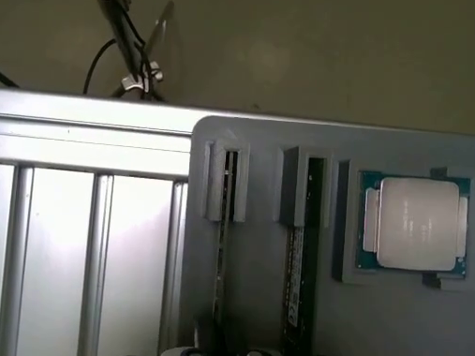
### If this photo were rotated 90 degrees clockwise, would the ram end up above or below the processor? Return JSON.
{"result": "above"}

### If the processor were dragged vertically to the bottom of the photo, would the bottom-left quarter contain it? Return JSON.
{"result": "no"}

